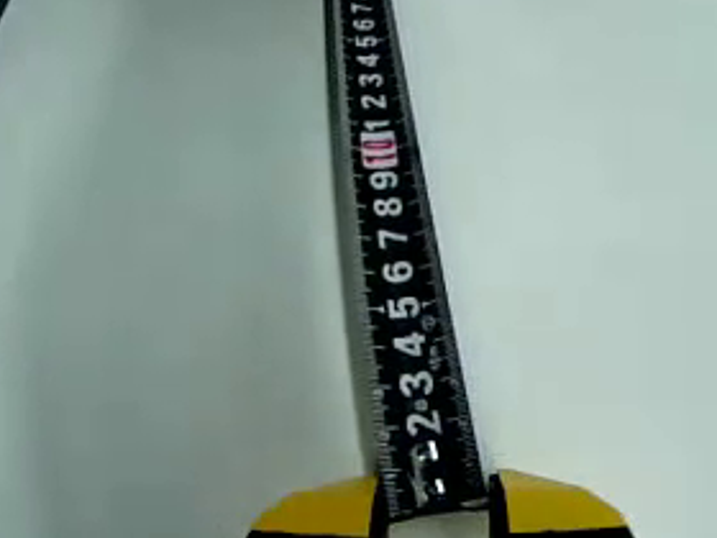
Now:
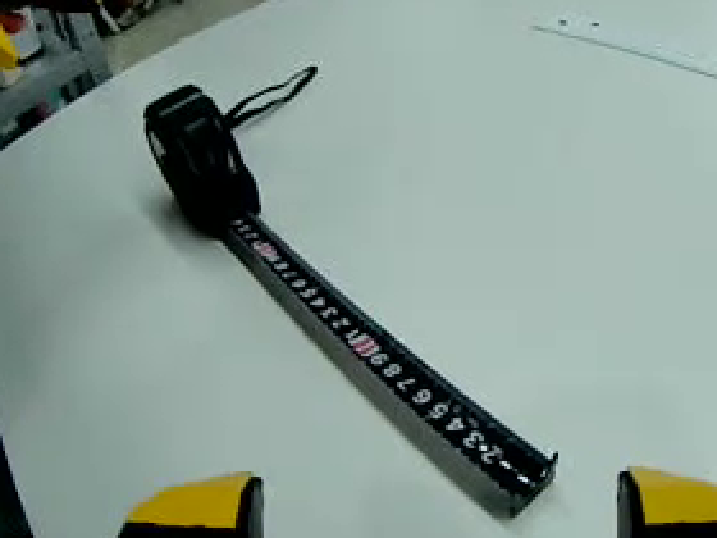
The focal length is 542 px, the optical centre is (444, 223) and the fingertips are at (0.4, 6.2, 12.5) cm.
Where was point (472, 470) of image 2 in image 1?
[379, 430]
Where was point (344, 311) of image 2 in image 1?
[390, 87]
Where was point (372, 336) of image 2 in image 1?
[398, 142]
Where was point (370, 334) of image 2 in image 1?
[398, 136]
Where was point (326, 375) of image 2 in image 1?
[315, 170]
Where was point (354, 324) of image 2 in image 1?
[390, 111]
